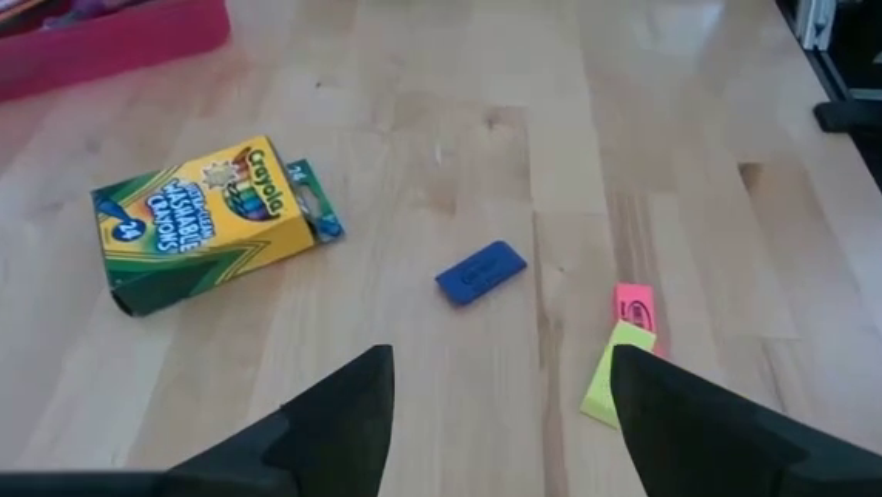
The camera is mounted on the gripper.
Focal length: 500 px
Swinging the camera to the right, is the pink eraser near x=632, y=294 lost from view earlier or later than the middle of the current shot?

later

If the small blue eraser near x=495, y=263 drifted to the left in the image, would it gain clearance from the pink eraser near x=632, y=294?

yes

